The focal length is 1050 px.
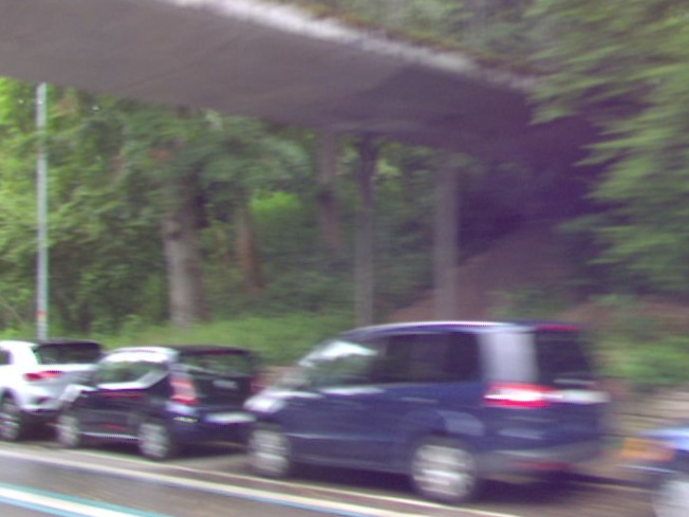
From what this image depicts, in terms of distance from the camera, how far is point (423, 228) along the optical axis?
23.9m

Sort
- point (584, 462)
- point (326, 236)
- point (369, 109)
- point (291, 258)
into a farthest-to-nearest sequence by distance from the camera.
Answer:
point (326, 236) → point (291, 258) → point (369, 109) → point (584, 462)

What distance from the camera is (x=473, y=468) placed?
9.61 m

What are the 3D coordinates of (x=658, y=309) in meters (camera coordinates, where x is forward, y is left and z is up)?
(16.06, -4.92, -0.76)

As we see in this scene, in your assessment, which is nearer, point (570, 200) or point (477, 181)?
point (477, 181)

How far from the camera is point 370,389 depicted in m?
10.9

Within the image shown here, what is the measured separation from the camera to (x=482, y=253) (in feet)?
73.2

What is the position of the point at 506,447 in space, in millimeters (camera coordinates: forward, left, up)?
(9423, -1460, -1659)

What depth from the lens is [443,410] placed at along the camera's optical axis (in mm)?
9995

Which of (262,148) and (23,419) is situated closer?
(23,419)

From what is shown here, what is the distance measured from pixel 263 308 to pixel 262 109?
8.55 meters

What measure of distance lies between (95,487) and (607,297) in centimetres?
876

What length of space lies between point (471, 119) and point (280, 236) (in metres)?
15.1

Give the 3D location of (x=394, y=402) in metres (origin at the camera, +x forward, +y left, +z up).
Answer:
(10.50, -0.51, -1.38)

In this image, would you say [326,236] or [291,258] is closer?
[291,258]

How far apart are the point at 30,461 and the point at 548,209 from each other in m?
13.1

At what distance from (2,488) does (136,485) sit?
1303mm

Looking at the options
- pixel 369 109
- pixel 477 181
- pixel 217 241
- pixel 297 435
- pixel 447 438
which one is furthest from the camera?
pixel 217 241

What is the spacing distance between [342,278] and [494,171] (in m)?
3.89

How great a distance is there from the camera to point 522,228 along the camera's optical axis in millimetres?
23220

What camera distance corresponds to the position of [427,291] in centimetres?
2107

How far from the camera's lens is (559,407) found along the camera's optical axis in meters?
9.61

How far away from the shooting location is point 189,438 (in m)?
14.0
